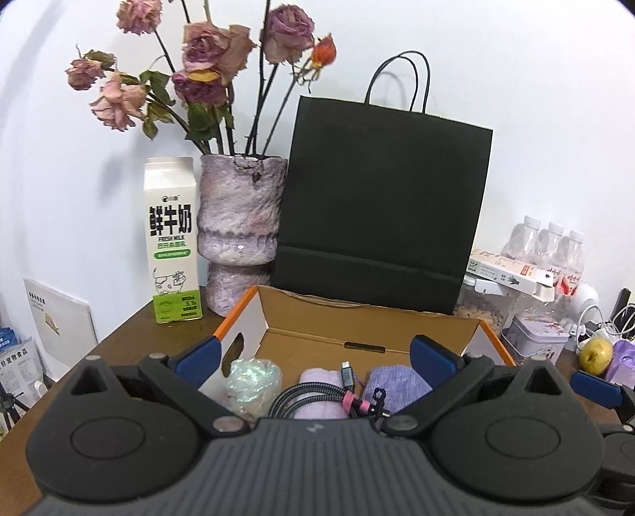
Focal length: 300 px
From this vantage point, how far off is point (207, 125)? I need it in millimeters. Digits only. -> 344
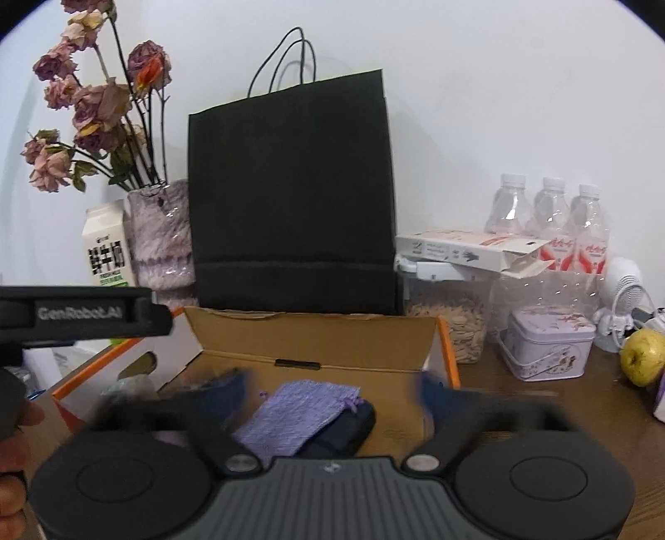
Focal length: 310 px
From this vantage point, how far off is point (546, 75)? I need it in millimeters. Digits only. -> 267
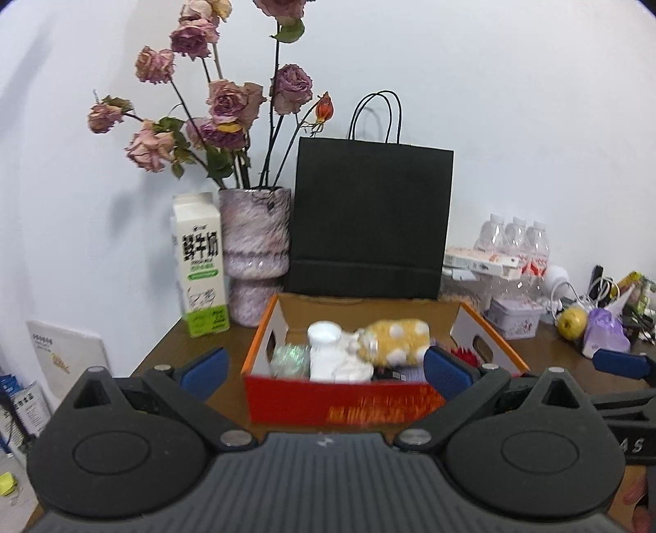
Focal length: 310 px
From this vantage point, how far off is point (140, 192)? I need it in millimeters. Digits only. -> 570
